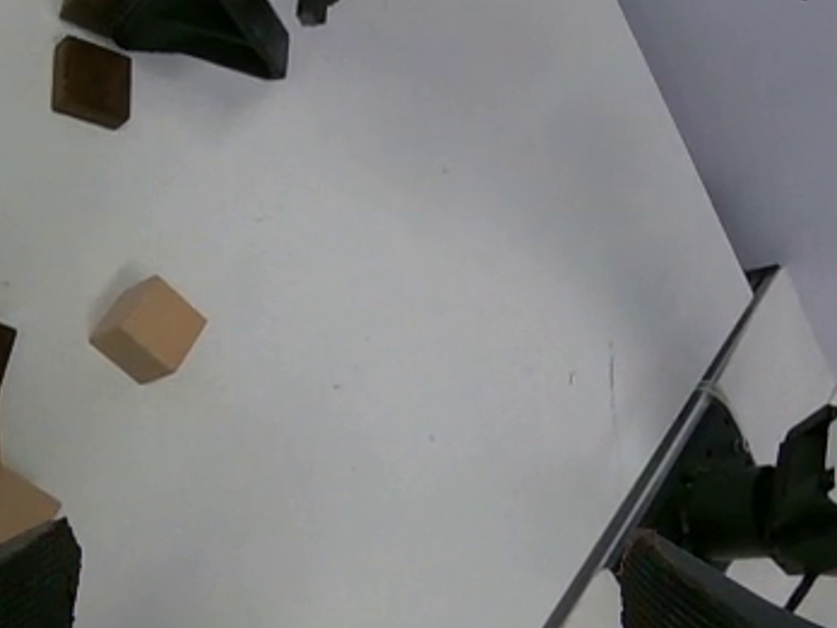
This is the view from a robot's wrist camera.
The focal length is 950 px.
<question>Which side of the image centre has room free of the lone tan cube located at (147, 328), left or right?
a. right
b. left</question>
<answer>a</answer>
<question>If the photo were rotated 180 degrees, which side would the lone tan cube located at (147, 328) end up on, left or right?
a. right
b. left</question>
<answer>a</answer>
